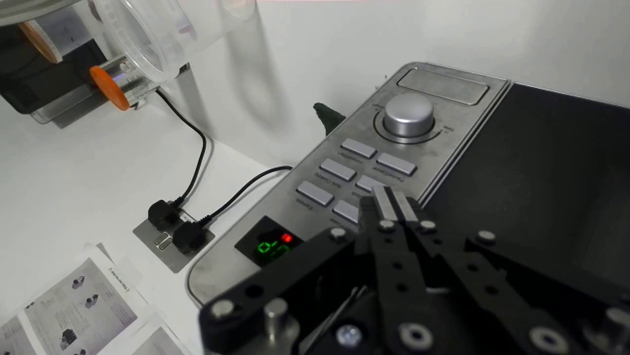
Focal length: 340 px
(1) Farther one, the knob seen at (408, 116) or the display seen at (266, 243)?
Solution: The knob.
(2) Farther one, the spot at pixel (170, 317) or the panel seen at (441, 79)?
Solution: The spot at pixel (170, 317).
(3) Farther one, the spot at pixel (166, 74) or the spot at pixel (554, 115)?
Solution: The spot at pixel (166, 74).
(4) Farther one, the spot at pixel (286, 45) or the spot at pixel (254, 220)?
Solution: The spot at pixel (286, 45).
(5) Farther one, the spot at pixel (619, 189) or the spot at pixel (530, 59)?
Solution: The spot at pixel (530, 59).
